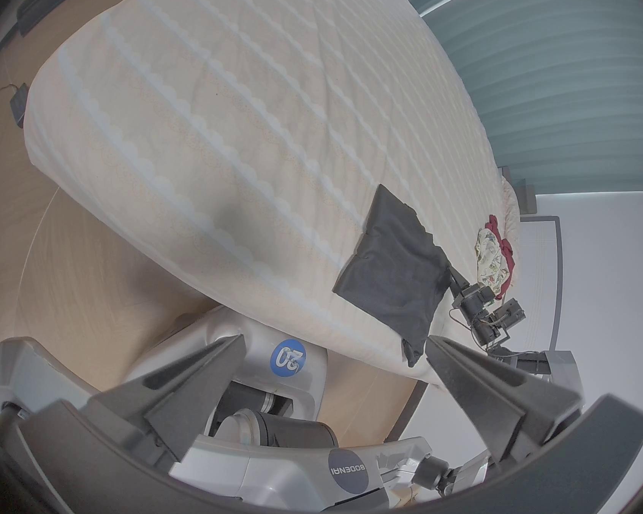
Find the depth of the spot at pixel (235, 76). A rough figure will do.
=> 18 cm
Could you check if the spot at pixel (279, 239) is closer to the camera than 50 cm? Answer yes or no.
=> Yes
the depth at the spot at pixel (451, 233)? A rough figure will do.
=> 52 cm
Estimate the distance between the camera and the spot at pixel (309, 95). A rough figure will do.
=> 24 cm
